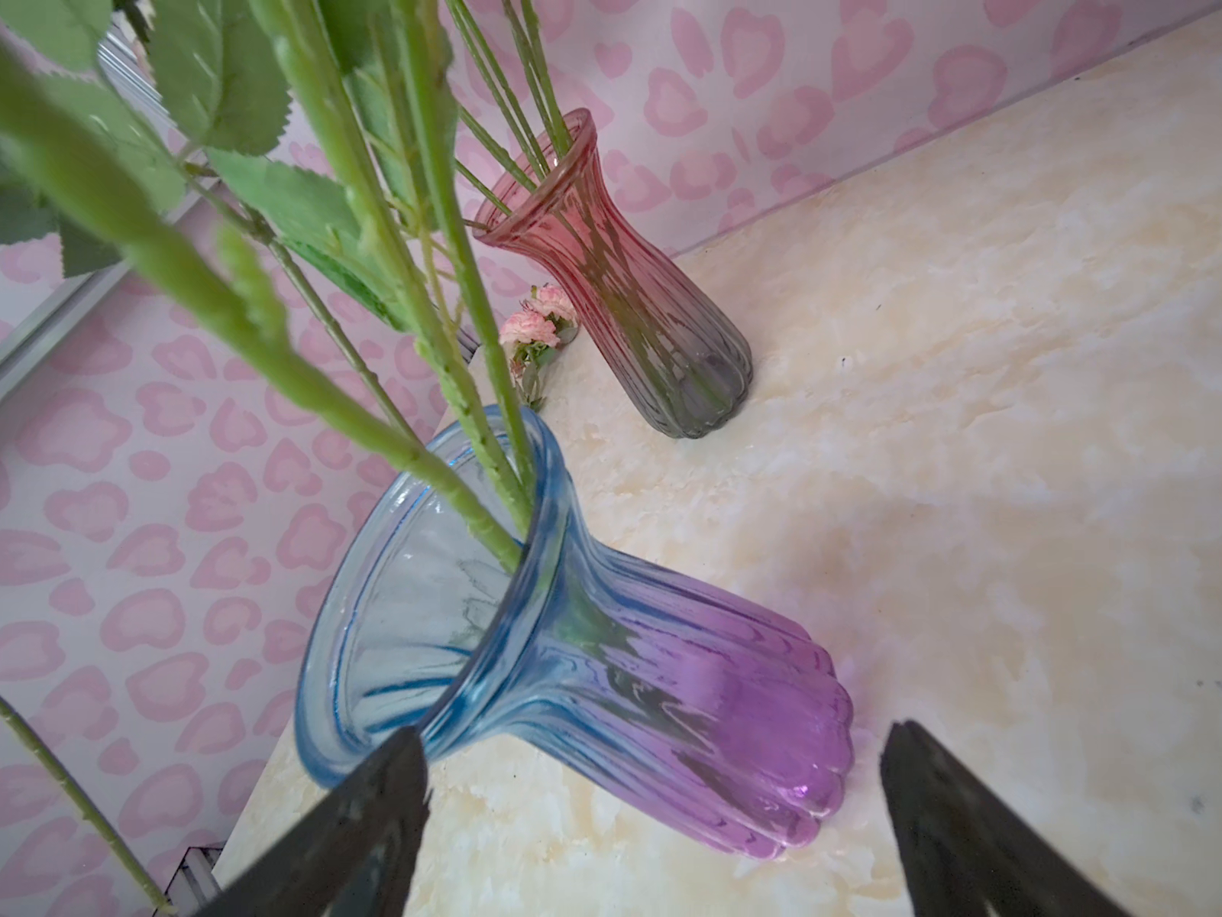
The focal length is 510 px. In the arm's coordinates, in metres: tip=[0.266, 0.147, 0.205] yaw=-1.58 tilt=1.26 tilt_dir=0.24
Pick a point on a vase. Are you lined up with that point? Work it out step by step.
Vase: pixel (680, 692)
Where the gripper would land if lowered straight down: (928, 848)
Offset right in the picture ≈ -0.035 m
Offset up in the picture ≈ 0.034 m
Picture right, in the arm's axes = (cos(yaw), sin(yaw)) = (cos(-1.58), sin(-1.58)) = (-0.009, -1.000)
Picture up, in the arm's axes = (-sin(yaw), cos(yaw)) = (1.000, -0.009)
Move = offset right * picture right + offset up * picture up = -0.035 * (-0.009, -1.000) + 0.034 * (1.000, -0.009) = (0.034, 0.035) m
New position = tip + move = (0.266, 0.147) + (0.034, 0.035) = (0.300, 0.182) m
Distance to move = sqrt(0.034^2 + 0.035^2) = 0.049 m
Lined up (within 0.02 m)? 0.049 >= 0.02, so no
